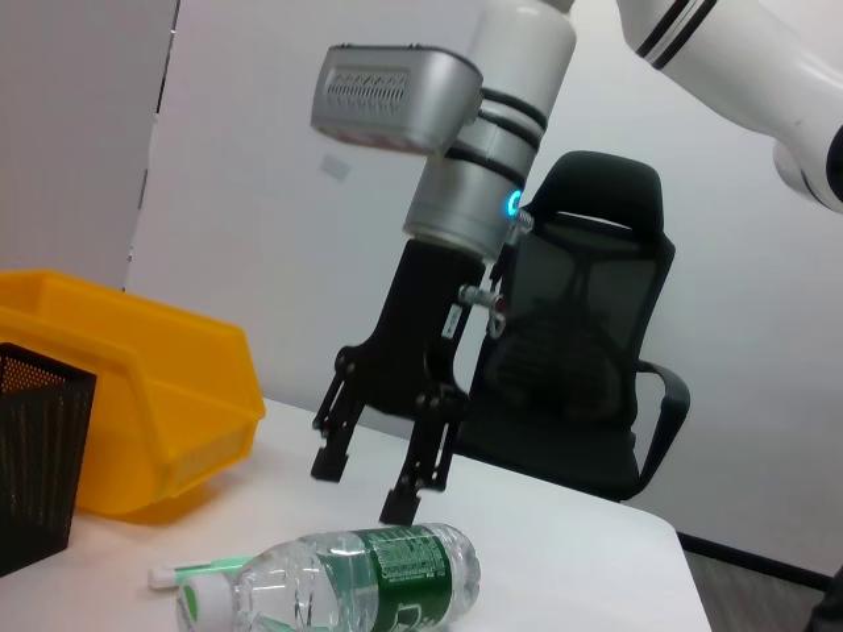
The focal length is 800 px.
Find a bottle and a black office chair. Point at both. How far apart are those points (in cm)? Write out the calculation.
Bottle: at (344, 579), depth ~ 42.4 cm
Black office chair: at (580, 369), depth ~ 229.9 cm
Difference across the image ~ 51.5 cm
Depth difference = 229.9 - 42.4 = 187.5 cm
Distance = sqrt(difference across the image**2 + depth difference**2) = sqrt(51.5**2 + 187.5**2) = 194.4 cm
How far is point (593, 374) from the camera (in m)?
2.29
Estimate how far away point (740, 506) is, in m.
2.76
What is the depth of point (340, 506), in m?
0.64
